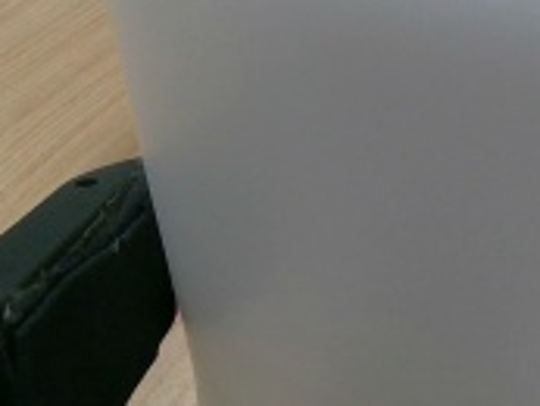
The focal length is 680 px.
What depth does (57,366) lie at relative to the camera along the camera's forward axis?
0.076 m

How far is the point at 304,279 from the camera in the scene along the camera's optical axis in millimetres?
61

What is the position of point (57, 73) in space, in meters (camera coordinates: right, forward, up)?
(-0.064, 0.224, 0.041)

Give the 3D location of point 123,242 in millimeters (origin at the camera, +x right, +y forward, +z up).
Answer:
(-16, 83, -4)

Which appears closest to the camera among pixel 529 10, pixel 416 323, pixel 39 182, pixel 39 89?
pixel 529 10

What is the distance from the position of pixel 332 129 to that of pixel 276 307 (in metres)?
0.024

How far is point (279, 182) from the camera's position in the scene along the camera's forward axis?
2.14 inches

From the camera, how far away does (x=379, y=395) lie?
67mm

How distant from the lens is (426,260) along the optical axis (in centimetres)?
5.3

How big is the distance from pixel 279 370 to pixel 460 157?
37 mm

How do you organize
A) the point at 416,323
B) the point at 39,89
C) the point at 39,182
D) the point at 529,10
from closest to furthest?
the point at 529,10 < the point at 416,323 < the point at 39,182 < the point at 39,89

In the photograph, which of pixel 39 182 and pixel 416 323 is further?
pixel 39 182

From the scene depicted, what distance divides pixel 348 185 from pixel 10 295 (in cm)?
3.8

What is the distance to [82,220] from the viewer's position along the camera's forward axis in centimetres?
8.2

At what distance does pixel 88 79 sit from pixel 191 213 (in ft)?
0.546

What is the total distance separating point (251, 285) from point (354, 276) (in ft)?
0.043

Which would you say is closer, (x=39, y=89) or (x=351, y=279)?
(x=351, y=279)

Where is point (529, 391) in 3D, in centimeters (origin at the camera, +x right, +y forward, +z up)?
(2.4, 6.1, -1.8)

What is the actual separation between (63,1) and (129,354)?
196mm

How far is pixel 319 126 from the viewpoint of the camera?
4.8 cm

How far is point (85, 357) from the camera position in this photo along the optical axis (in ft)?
0.261

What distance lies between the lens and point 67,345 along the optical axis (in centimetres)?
7.7
